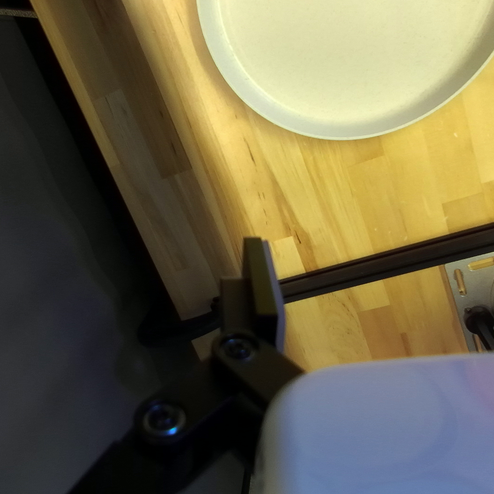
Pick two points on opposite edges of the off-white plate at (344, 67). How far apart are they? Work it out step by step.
Real span ~ 21.4 cm
Opposite edges: (219, 69), (480, 69)
Span in pixels = 480 - 219 = 261 px
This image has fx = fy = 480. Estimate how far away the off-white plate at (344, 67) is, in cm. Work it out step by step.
Distance from the camera = focal length * real span / span in pixels = 480 * 21.4 / 261 = 39.4 cm
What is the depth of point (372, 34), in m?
0.404
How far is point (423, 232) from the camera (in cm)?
46.2
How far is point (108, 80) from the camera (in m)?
0.466
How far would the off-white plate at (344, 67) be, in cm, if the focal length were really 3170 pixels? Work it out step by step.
Distance from the camera = focal length * real span / span in pixels = 3170 * 21.4 / 261 = 259.9 cm
